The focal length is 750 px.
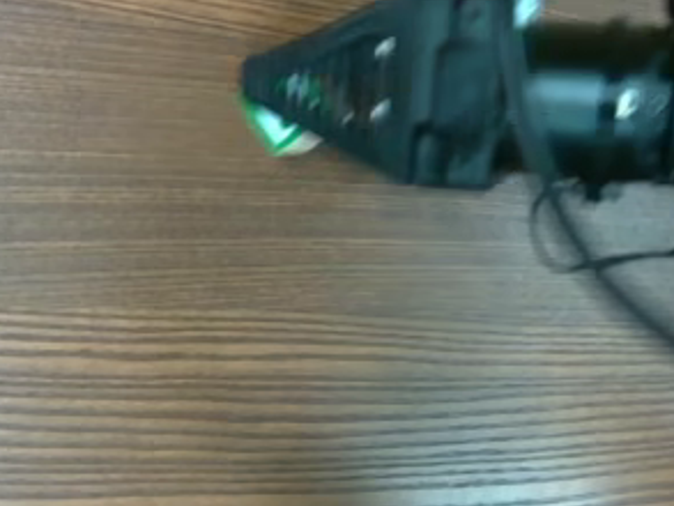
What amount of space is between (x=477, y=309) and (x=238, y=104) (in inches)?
6.32

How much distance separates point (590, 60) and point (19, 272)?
0.228 m

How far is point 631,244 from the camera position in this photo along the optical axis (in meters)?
0.420

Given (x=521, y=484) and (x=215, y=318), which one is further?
(x=521, y=484)

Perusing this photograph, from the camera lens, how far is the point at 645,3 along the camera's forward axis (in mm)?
398

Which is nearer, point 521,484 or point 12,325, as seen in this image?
point 12,325

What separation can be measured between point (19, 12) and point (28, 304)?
11.1 centimetres

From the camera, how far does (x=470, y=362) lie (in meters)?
0.392

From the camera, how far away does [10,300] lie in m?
0.302

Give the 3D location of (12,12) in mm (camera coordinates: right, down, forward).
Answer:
(-119, -88, 288)

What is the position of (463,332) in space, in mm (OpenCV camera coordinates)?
(67, 42, 387)

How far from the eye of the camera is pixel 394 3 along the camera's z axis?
250 mm

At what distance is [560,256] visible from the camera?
0.402 metres

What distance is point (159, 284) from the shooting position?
324mm

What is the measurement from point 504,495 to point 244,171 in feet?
0.776

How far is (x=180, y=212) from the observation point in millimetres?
323

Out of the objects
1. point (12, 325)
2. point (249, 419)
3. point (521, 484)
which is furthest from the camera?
point (521, 484)

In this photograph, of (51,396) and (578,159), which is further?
(51,396)

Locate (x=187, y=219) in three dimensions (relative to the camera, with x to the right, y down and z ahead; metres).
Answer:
(-0.063, -0.014, 0.324)

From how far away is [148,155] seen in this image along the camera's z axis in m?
0.314

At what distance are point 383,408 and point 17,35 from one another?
0.230 metres

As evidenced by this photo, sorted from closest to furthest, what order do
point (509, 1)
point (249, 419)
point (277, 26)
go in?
point (509, 1), point (277, 26), point (249, 419)

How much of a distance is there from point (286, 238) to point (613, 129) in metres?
0.154
